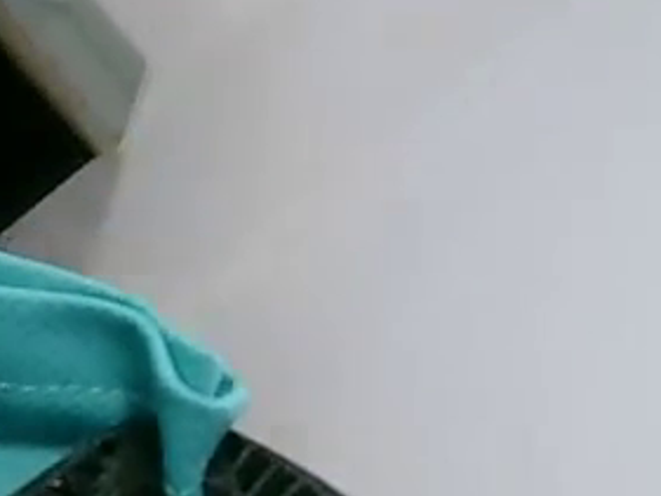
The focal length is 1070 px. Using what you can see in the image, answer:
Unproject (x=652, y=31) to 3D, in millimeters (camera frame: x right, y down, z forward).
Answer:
(258, -174, 893)

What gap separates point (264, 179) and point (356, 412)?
333 mm

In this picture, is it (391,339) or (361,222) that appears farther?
(361,222)

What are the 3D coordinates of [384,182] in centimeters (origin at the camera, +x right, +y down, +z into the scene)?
(4.7, -5.7, 94.1)

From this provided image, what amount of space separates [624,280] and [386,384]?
0.584 ft

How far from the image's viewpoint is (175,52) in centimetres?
121.4

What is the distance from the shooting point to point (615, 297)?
70.7 cm

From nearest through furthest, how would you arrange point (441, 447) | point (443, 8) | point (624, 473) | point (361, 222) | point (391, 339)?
point (624, 473) → point (441, 447) → point (391, 339) → point (361, 222) → point (443, 8)

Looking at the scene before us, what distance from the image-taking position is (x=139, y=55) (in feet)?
4.006

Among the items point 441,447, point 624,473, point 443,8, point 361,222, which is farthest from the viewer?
point 443,8

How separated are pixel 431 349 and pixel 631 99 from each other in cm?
25.4

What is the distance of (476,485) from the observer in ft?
2.162

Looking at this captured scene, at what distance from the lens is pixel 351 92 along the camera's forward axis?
41.18 inches

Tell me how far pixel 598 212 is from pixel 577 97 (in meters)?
0.144

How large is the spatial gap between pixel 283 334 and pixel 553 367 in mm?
255

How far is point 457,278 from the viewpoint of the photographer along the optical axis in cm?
80.7

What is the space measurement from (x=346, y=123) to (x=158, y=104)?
0.272m

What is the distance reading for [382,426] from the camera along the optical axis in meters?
0.742

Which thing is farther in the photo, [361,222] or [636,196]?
[361,222]

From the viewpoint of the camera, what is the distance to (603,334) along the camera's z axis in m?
0.689

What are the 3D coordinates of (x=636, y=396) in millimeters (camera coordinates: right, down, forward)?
(180, 88, 641)

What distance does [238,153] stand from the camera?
1075 mm
